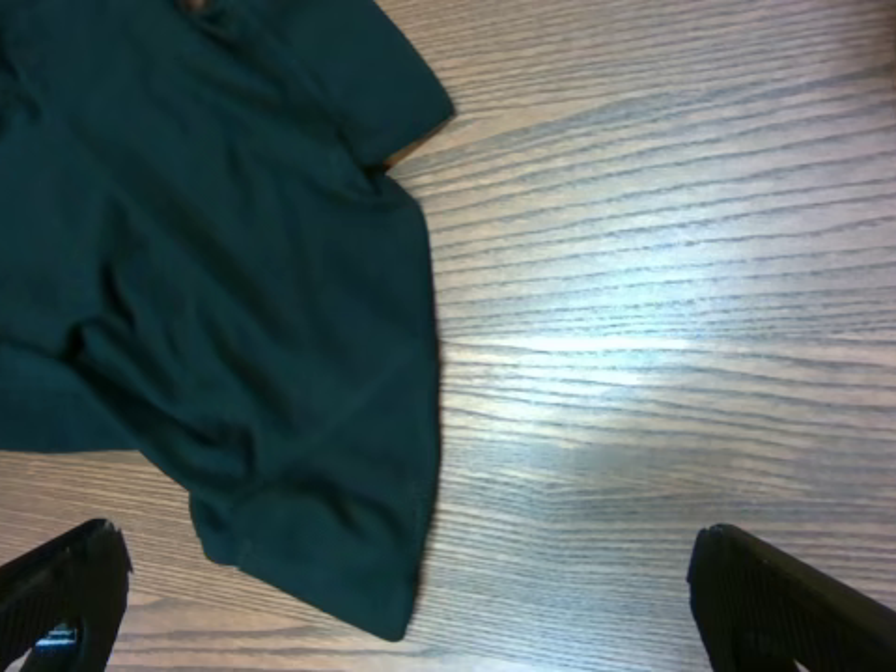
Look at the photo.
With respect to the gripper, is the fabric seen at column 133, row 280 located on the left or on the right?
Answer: left
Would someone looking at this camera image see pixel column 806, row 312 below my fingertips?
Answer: no
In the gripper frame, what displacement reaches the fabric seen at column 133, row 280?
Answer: left: 179 mm / down: 60 mm / forward: 295 mm
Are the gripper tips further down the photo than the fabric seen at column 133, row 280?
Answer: yes
